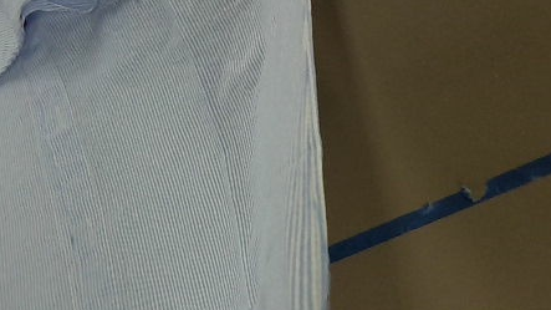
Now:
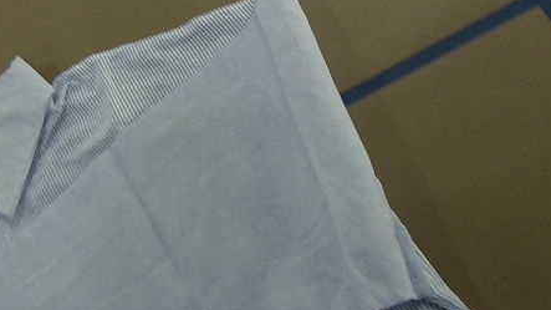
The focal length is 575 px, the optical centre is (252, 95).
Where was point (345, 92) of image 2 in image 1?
out of view
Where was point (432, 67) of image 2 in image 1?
out of view
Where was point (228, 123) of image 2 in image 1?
out of view
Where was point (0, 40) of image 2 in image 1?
out of view
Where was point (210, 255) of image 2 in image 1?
out of view
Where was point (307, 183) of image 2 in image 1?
out of view
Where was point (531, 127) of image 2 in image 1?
out of view
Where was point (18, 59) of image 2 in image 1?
out of view
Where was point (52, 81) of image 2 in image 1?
out of view
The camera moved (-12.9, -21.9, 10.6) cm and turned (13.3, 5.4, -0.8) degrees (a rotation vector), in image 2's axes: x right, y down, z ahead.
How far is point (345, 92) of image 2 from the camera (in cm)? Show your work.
In image 1: out of view, so can't triangulate
Depth by eye ≈ 37.3 cm
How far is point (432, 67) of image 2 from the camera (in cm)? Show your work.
In image 1: out of view, so can't triangulate
Depth by eye ≈ 35.9 cm
